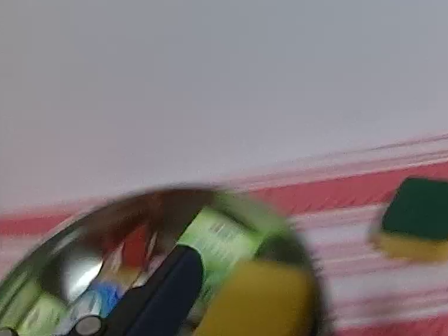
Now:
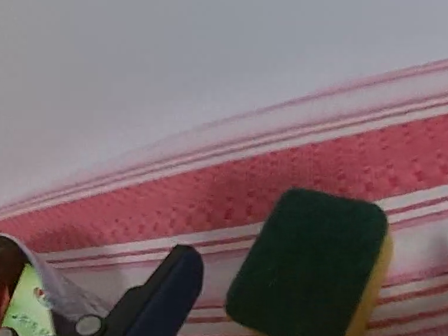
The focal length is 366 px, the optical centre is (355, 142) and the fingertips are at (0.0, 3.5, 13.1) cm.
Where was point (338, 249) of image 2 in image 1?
[439, 208]
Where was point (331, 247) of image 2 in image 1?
[436, 202]
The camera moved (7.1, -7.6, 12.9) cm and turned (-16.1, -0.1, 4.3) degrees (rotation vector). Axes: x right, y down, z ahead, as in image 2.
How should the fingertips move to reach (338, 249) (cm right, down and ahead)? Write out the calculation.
Same point in image 1: (439, 208)
Lens distortion: small
Corrected for the turn = (439, 208) rotated by (16.1, 0.1, -4.3) degrees = (440, 98)
Shift in y = 98 - 249 = -151 px
Pixels from centre = 98 - 142 = -44 px
Depth = (focal length * move down - pixels from centre * move ahead) / shift = (366 * (-7.6) - (-44) * 12.9) / (-151) = (-2781.6 - (-567.6)) / (-151) = -2214 / (-151) = 14.7 cm
Right of the camera = (x - centre x) * depth / focal length = (338 - 355) * 14.7 / 366 = -0.7 cm
Down from the camera = (y - centre y) * depth / focal length = (249 - 142) * 14.7 / 366 = 4.3 cm
From the fingertips = (right, down, depth) - fingertips = (-0.7, 4.3, 14.7) - (0.0, 3.5, 13.1) = (-0.7, 0.8, 1.6) cm
Is that point where the fingertips would close? maybe
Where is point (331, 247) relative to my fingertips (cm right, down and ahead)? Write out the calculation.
Same point in image 1: (436, 202)
Lens distortion: small
Corrected for the turn = (436, 202) rotated by (16.1, 0.1, -4.3) degrees = (437, 92)
Shift in y = 92 - 247 = -155 px
Pixels from centre = 92 - 142 = -50 px
Depth = (focal length * move down - pixels from centre * move ahead) / shift = (366 * (-7.6) - (-50) * 12.9) / (-155) = (-2781.6 - (-645)) / (-155) = -2136.6 / (-155) = 13.8 cm
Right of the camera ≈ -1.0 cm
Down from the camera ≈ 4.1 cm
From the fingertips = (right, down, depth) - fingertips = (-1.0, 4.1, 13.8) - (0.0, 3.5, 13.1) = (-1.0, 0.6, 0.7) cm
Is that point where the fingertips would close? maybe
